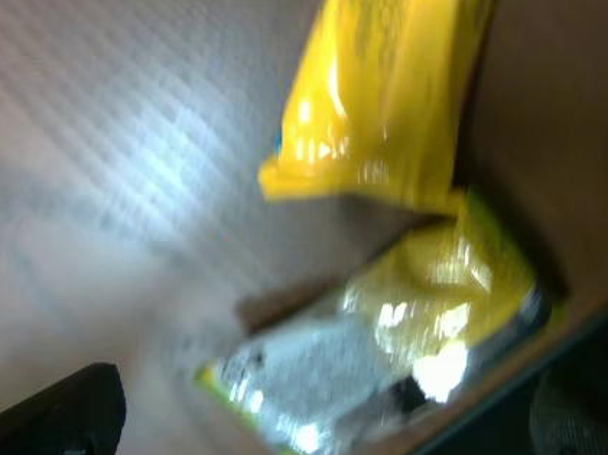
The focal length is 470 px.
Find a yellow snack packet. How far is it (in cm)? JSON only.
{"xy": [373, 110], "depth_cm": 12.3}
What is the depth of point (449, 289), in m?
0.144
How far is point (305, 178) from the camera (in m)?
0.138
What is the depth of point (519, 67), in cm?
14.0
